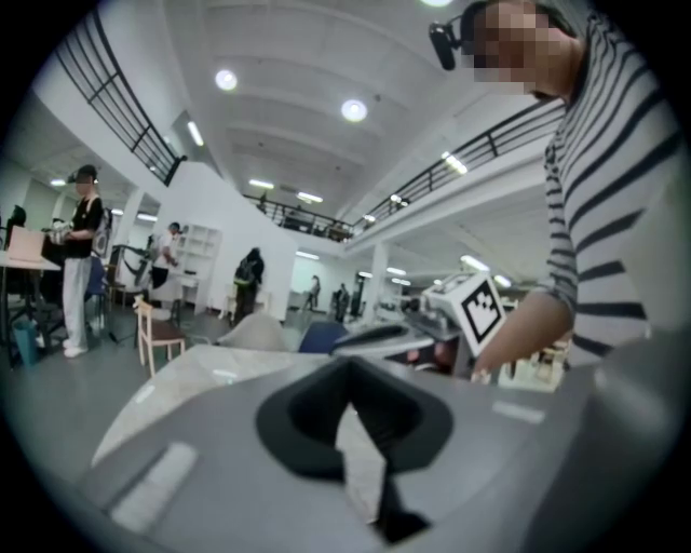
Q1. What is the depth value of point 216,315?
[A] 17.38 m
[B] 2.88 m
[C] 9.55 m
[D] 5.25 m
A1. [B] 2.88 m

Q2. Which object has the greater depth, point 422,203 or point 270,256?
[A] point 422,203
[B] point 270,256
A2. [B] point 270,256

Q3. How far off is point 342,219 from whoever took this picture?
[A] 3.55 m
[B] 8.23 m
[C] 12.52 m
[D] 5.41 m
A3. [B] 8.23 m

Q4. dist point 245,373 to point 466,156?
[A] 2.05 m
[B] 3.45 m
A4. [B] 3.45 m

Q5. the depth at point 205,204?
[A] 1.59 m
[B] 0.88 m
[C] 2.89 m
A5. [C] 2.89 m

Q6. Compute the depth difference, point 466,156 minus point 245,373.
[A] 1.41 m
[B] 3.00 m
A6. [A] 1.41 m

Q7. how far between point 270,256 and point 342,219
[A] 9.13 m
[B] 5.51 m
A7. [B] 5.51 m

